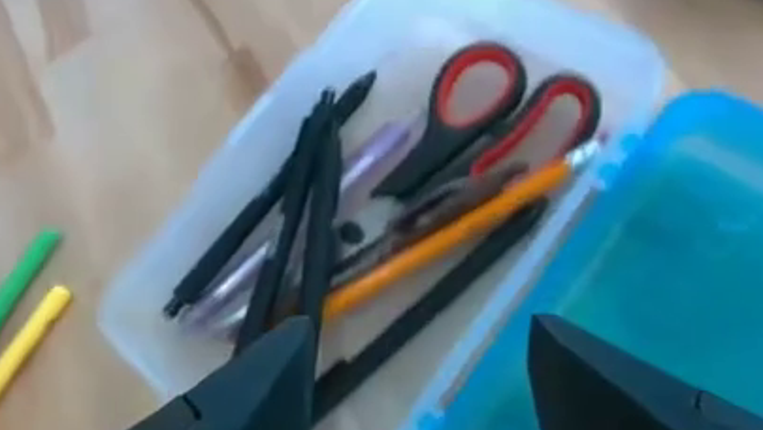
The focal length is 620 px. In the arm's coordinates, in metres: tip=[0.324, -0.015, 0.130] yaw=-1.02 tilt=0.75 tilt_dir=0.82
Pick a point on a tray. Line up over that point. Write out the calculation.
Tray: pixel (417, 14)
Spot straight below the gripper: (491, 416)
Gap right in the image ~ -0.023 m
Gap up in the image ~ 0.181 m
Image right, in the arm's axes = (cos(yaw), sin(yaw)) = (cos(-1.02), sin(-1.02)) = (0.523, -0.852)
Image up, in the arm's axes = (-sin(yaw), cos(yaw)) = (0.852, 0.523)
Move = gap right * image right + gap up * image up = -0.023 * (0.523, -0.852) + 0.181 * (0.852, 0.523) = (0.142, 0.114) m
Target = tip + move = (0.324, -0.015) + (0.142, 0.114) = (0.466, 0.099) m
Distance to move = sqrt(0.142**2 + 0.114**2) = 0.182 m
Already lined up (within 0.02 m)? 0.182 >= 0.02, so no
